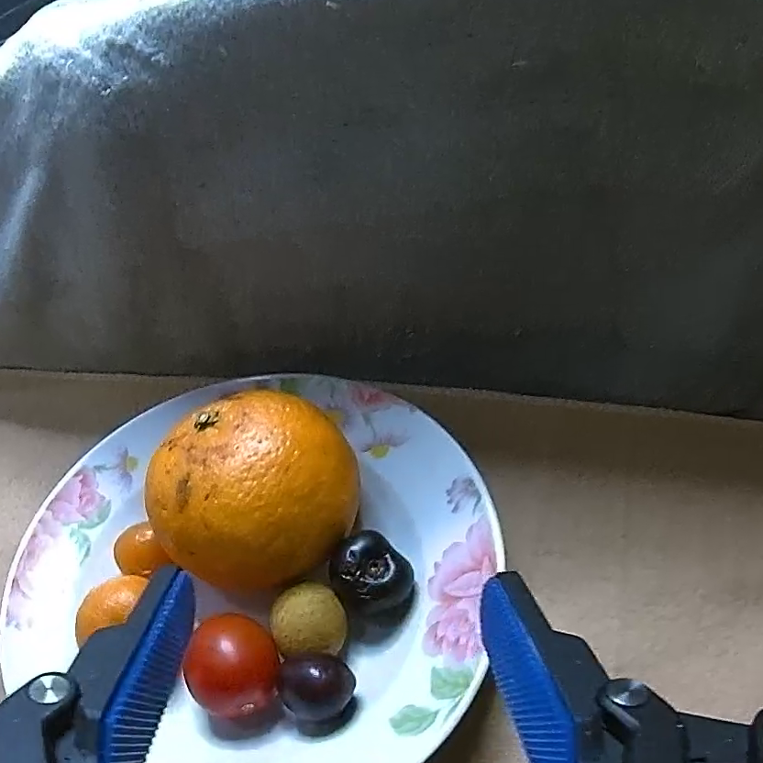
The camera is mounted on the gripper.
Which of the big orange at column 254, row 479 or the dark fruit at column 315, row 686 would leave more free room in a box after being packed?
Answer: the dark fruit
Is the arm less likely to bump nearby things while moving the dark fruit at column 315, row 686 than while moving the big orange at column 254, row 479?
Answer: yes
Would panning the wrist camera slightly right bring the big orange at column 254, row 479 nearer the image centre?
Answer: no
